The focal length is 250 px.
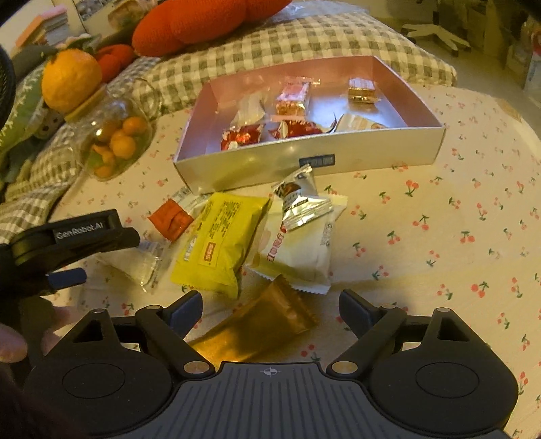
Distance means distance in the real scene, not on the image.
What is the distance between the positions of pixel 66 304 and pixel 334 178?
0.339m

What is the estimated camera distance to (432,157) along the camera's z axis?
20.3 cm

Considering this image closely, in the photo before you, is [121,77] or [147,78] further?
[121,77]

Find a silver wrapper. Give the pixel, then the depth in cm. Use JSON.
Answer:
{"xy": [301, 203], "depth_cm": 18.2}

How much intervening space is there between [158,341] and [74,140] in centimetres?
39.2

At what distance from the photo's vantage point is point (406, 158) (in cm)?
20.7

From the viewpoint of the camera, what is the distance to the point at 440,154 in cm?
21.5

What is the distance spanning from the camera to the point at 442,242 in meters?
0.168

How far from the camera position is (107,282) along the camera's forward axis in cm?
22.7

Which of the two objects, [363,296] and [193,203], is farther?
[193,203]

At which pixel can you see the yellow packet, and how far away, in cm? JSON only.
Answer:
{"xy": [220, 236], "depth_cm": 19.4}

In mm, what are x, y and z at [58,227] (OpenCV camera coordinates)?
(-126, -3, 110)

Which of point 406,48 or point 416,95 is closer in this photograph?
point 416,95

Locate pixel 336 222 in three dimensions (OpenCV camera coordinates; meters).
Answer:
(0.053, -0.009, 0.200)

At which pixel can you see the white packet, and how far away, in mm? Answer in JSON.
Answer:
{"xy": [304, 250], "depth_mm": 172}

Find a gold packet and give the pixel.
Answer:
[264,324]

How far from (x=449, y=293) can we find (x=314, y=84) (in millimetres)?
325

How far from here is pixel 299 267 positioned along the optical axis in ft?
0.543

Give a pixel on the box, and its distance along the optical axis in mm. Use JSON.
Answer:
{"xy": [304, 158], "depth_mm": 210}

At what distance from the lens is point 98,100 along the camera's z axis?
26.1 cm

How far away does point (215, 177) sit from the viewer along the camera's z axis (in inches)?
8.90
